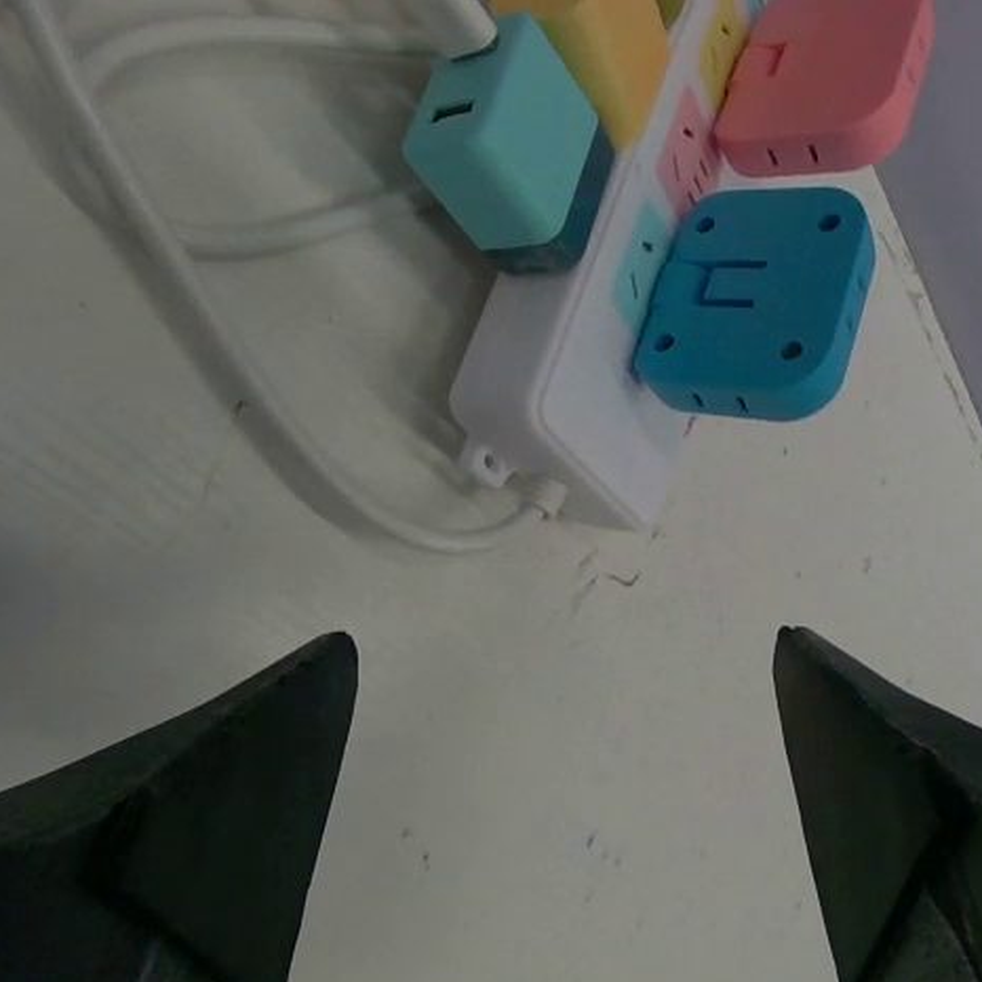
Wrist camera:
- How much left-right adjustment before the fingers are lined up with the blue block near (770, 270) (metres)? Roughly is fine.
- 0.05m to the right
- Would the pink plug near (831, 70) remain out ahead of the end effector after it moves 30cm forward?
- Nope
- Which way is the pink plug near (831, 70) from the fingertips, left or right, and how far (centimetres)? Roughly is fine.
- 7cm to the right
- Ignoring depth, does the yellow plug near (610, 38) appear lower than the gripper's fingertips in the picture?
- Nope
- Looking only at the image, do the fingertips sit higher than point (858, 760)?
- Yep
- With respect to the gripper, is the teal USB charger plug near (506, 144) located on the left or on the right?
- Left
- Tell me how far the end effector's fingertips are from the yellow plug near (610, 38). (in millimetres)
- About 142mm
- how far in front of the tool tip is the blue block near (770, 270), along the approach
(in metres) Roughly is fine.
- About 0.11m
